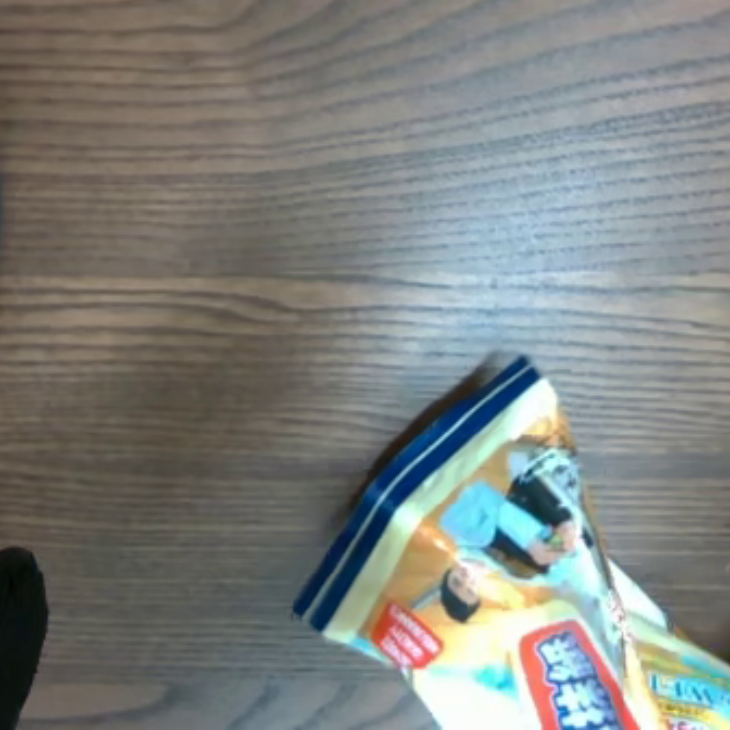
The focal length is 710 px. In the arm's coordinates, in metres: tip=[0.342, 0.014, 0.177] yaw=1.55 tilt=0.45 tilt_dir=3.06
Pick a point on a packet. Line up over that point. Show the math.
Packet: at (468, 585)
Going straight down, the gripper lands at: (382, 424)
Error right in the image ~ 0.031 m
Error up in the image ~ -0.054 m
Image right, in the arm's axes = (cos(yaw), sin(yaw)) = (cos(1.55), sin(1.55)) = (0.021, 1.000)
Image up, in the arm's axes = (-sin(yaw), cos(yaw)) = (-1.000, 0.021)
Move = error right * image right + error up * image up = 0.031 * (0.021, 1.000) + (-0.054) * (-1.000, 0.021) = (0.055, 0.030) m
Target = tip + move = (0.342, 0.014) + (0.055, 0.030) = (0.397, 0.044) m
Length of the move = sqrt(0.055**2 + 0.030**2) = 0.063 m
Lined up before the move (within 0.02 m)? 0.063 >= 0.02, so no
